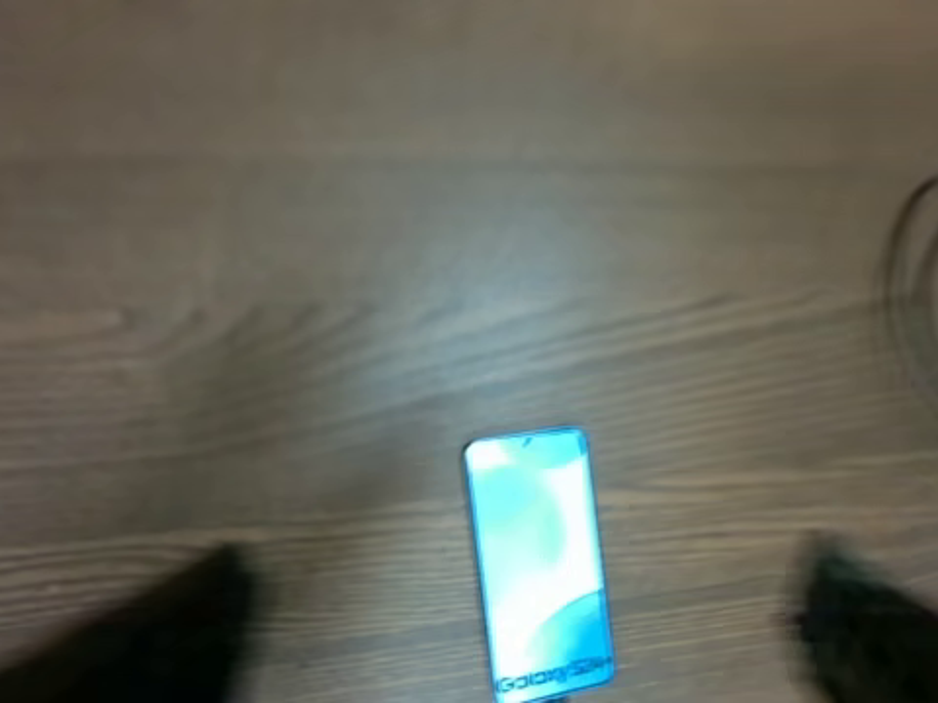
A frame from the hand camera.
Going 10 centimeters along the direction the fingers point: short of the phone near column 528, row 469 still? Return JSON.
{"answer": true}
